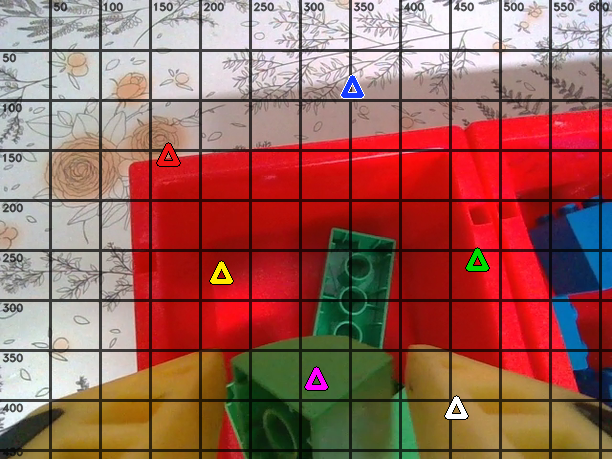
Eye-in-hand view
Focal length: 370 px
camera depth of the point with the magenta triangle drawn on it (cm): 9.0
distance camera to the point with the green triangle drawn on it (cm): 12.5
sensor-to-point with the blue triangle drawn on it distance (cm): 23.0
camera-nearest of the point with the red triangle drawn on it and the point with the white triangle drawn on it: point with the white triangle drawn on it
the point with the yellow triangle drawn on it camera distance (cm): 19.1
